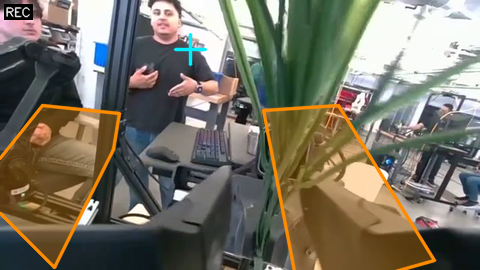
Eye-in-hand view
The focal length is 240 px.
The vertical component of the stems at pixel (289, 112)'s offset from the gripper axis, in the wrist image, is 31 mm up.
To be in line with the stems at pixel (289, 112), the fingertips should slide 8 mm right.
